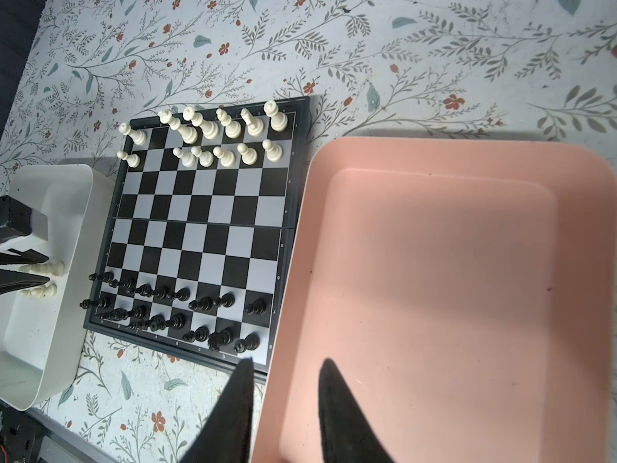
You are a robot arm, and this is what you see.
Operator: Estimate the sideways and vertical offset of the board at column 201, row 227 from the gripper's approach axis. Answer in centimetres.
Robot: The alignment correction needed for the board at column 201, row 227 in the gripper's frame is 8.6 cm to the left and 3.6 cm down.
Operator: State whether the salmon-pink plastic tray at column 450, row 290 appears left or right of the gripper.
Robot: Right!
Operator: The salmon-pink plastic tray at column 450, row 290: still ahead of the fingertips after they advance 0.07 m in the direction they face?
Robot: yes
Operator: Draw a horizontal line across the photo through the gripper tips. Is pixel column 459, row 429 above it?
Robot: No.
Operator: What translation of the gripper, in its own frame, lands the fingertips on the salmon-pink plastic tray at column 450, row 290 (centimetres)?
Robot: It's 12.7 cm to the right, 4.3 cm down and 9.3 cm forward.
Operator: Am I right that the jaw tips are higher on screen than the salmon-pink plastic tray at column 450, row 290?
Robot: No.
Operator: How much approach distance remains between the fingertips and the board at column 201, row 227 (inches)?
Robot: Approx. 7.1 in.
